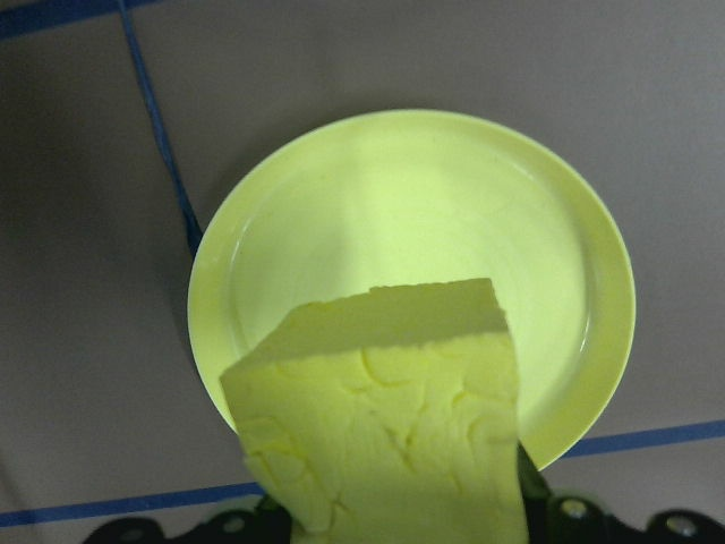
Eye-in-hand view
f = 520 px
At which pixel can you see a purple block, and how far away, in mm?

This image doesn't seem to have a purple block in it.

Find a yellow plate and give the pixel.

(588,339)

